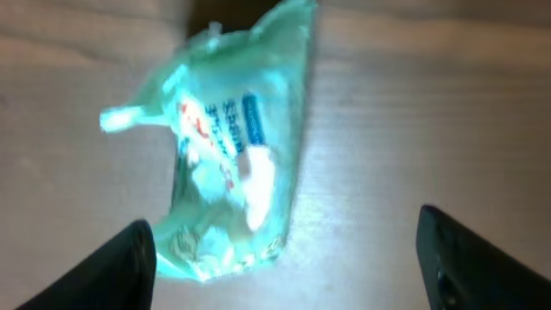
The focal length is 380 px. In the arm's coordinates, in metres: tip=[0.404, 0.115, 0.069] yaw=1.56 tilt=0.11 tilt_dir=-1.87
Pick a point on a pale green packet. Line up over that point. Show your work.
Pale green packet: at (224, 93)
Spot straight below the gripper: (287, 156)
Error right in the image: about -0.021 m
Error up in the image: about 0.024 m
Image right, in the arm's axes = (cos(yaw), sin(yaw)) = (cos(1.56), sin(1.56)) = (0.011, 1.000)
Image up, in the arm's axes = (-sin(yaw), cos(yaw)) = (-1.000, 0.011)
Move = error right * image right + error up * image up = -0.021 * (0.011, 1.000) + 0.024 * (-1.000, 0.011) = (-0.024, -0.021) m
Target = tip + move = (0.404, 0.115) + (-0.024, -0.021) = (0.380, 0.094) m
Length of the move = sqrt((-0.024)^2 + (-0.021)^2) = 0.032 m
Lined up before moving (within 0.02 m)? 0.032 >= 0.02, so no
